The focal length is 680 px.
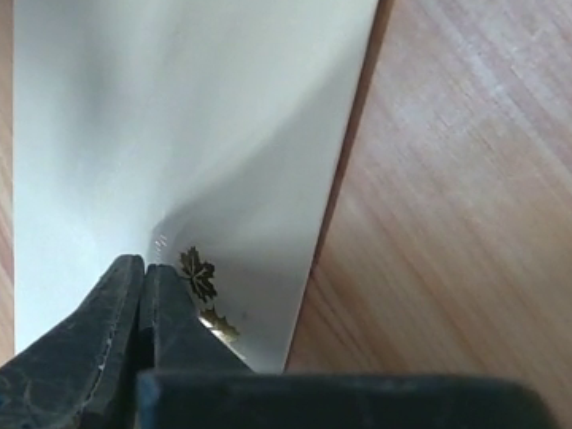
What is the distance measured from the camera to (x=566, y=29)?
0.279 ft

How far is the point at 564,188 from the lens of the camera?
90 millimetres

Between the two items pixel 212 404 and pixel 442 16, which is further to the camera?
pixel 442 16

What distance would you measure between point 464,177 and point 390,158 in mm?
12

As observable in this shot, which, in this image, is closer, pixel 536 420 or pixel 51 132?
pixel 536 420

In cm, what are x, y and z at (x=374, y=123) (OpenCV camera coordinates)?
(1.3, -1.4, 10.6)

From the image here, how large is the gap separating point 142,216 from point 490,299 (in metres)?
0.082

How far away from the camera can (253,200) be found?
0.128 metres

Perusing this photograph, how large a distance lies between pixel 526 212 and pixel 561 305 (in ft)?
0.042

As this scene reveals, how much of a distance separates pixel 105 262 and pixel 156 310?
7.2cm

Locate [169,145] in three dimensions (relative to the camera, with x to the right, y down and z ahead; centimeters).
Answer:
(-2.5, -1.4, 14.0)

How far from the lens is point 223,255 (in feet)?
0.450

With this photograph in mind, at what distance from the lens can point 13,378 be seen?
0.254 feet

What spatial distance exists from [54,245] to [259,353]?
0.279ft

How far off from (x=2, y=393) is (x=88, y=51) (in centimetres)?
10.1

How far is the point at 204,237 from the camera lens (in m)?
0.140

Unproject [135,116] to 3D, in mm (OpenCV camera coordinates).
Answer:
(-33, -22, 147)

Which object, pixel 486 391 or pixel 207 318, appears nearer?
pixel 486 391

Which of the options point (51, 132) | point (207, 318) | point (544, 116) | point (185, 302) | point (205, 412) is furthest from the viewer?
point (51, 132)

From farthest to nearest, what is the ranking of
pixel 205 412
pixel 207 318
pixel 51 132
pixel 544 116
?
1. pixel 51 132
2. pixel 207 318
3. pixel 544 116
4. pixel 205 412

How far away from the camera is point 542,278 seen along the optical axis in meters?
0.096

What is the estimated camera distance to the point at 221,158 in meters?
0.130

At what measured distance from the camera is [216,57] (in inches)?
4.91
